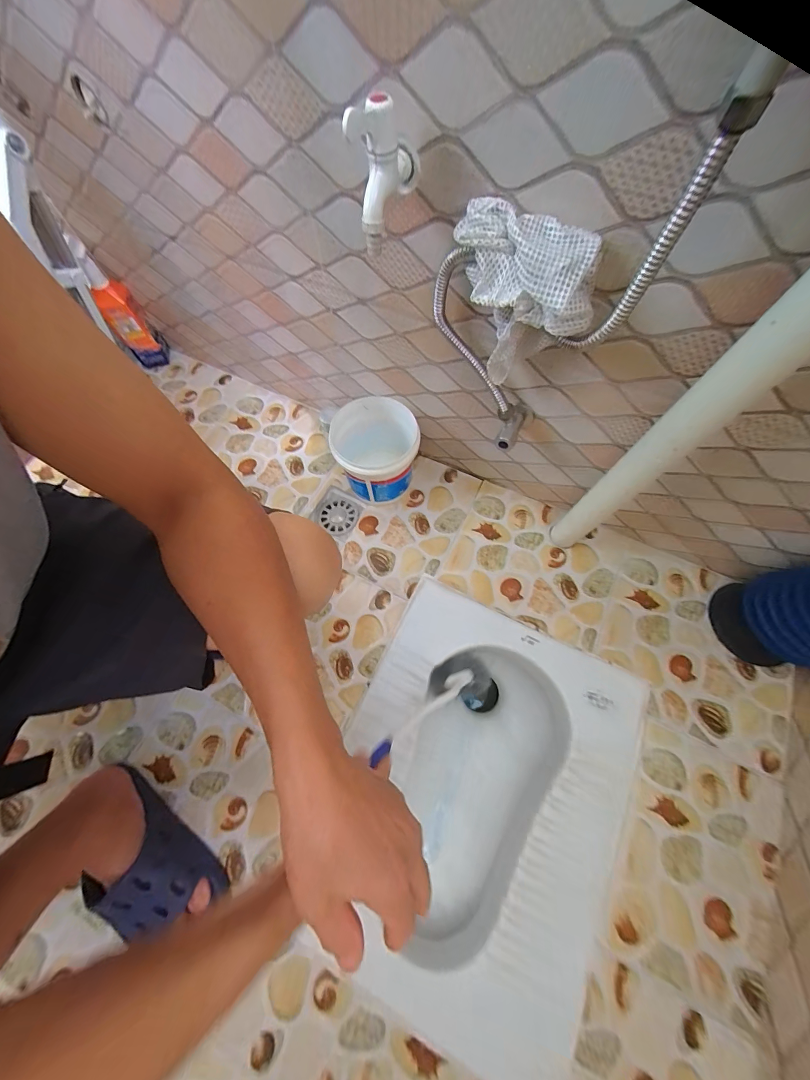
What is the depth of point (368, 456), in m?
0.582
